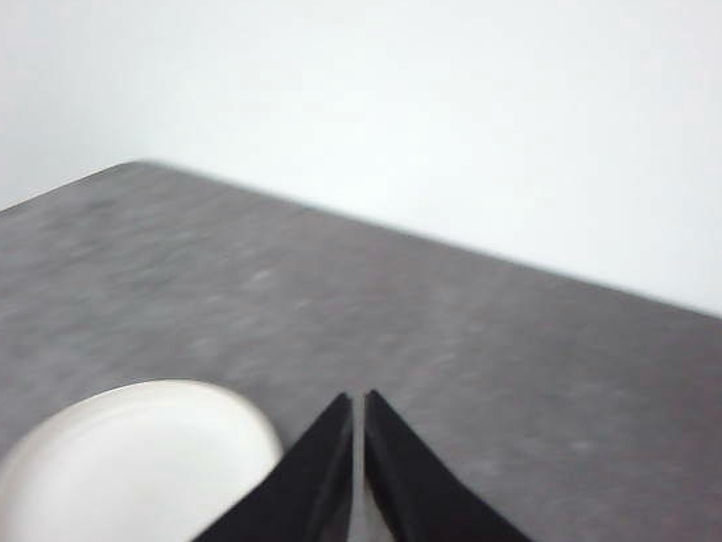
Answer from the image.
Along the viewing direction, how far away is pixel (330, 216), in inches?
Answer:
34.9 in.
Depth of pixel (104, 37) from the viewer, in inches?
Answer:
36.7 in.
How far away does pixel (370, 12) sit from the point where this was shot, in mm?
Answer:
725 mm.
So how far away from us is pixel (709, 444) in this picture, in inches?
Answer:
20.8 in.
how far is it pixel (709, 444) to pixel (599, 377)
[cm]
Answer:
10.8 cm.
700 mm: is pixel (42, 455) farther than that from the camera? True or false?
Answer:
False.
